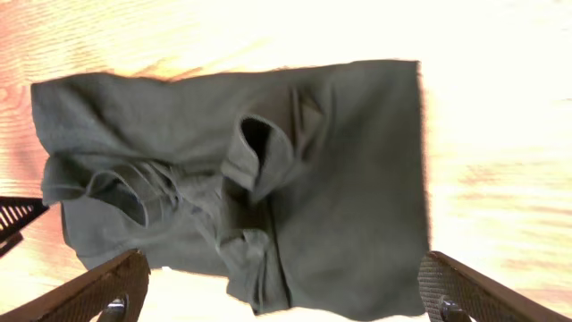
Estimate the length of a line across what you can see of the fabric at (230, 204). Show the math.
Real span ≈ 20.3 cm
Endpoints: (225, 74), (235, 296)
Span in pixels = sqrt((235 - 225)^2 + (296 - 74)^2) = 222 px
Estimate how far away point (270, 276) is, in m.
0.261
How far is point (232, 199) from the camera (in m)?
0.197
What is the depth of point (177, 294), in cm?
34.0
